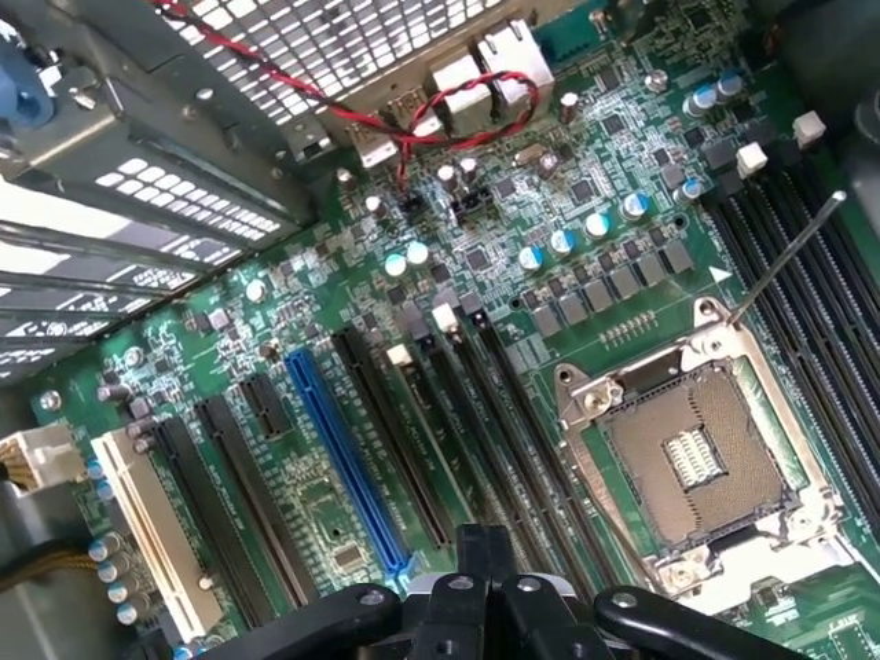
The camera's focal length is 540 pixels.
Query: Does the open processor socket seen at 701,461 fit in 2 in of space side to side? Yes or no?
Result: No
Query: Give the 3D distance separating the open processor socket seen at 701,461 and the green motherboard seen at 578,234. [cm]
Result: roughly 9.5 cm
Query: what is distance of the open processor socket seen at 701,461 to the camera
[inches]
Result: It's roughly 7.8 in from the lens.
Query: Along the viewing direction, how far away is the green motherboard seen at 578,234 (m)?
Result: Approximately 0.202 m.
